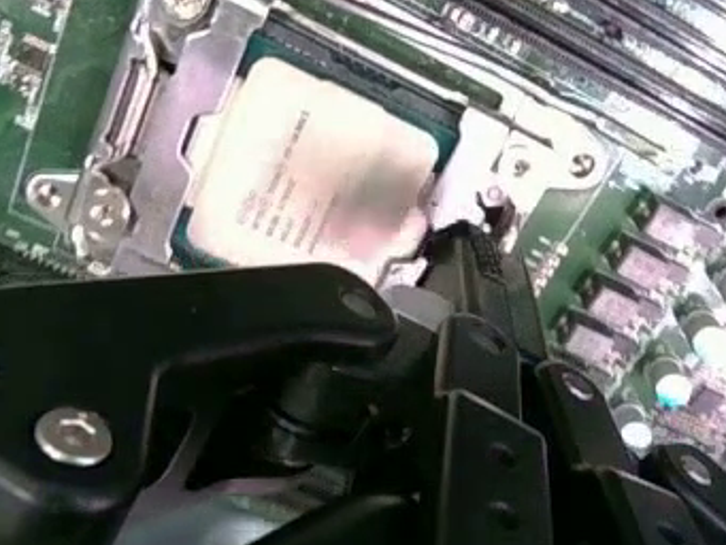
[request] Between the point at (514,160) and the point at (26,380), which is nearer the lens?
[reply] point at (26,380)
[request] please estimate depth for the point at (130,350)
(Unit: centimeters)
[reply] 8.8
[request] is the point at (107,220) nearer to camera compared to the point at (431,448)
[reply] No.
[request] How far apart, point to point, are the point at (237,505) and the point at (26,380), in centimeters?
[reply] 15.5
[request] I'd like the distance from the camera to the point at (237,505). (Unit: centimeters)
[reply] 22.3
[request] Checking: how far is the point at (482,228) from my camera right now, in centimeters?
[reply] 17.4
